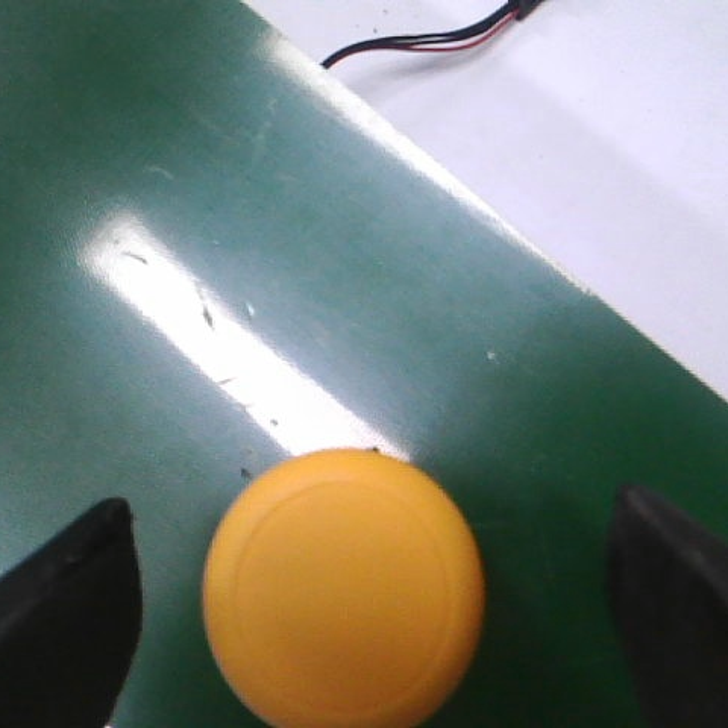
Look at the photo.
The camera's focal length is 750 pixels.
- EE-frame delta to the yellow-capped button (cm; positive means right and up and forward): (-0.7, -0.7, 0.2)
